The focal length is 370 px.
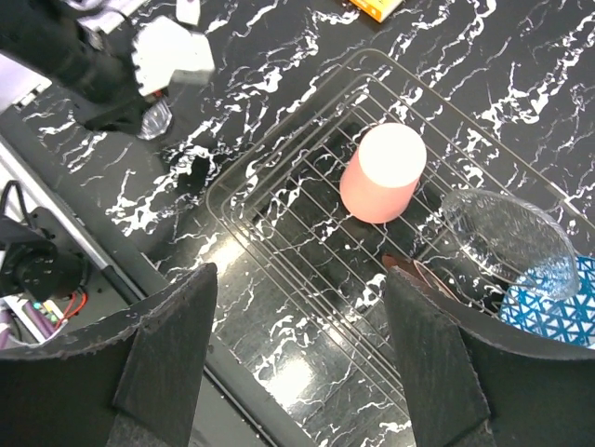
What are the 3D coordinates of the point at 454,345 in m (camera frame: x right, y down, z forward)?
(0.034, 0.026, 0.080)

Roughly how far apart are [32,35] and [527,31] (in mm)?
589

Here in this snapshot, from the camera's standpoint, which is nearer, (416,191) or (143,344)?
(143,344)

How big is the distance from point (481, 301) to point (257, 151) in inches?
13.67

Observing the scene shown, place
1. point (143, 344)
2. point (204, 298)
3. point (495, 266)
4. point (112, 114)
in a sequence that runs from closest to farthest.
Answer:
point (143, 344) < point (204, 298) < point (112, 114) < point (495, 266)

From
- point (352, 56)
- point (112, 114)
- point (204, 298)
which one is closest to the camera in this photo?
point (204, 298)

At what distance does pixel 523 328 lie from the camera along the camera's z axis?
1.325 ft

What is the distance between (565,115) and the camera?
485 mm

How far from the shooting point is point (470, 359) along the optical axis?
2.85 inches

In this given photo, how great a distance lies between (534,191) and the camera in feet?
1.538

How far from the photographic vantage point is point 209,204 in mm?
487

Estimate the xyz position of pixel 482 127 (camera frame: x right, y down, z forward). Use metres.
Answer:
(0.244, -0.135, 0.487)

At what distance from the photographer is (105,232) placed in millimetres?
496

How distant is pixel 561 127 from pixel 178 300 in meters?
0.561

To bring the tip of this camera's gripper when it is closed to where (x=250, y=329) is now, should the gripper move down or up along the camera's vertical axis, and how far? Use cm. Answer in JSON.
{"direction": "down", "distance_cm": 10.8}

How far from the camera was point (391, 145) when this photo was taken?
1.075ft

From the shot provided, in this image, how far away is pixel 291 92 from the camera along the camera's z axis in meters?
0.508

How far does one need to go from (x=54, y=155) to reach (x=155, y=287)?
0.243 m

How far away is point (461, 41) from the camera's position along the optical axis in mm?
510

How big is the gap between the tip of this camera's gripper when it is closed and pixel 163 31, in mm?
301

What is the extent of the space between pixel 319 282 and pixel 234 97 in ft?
0.927

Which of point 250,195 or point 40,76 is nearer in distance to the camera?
point 250,195

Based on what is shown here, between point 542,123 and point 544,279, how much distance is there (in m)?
0.220

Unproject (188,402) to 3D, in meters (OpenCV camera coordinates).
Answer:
(-0.035, 0.055, 0.113)

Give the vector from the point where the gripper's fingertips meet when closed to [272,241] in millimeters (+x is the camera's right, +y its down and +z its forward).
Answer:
(-35, -1, 325)

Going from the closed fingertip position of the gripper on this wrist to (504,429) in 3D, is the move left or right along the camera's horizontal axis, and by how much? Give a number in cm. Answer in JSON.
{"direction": "right", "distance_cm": 3.8}

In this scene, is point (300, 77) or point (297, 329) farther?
point (300, 77)
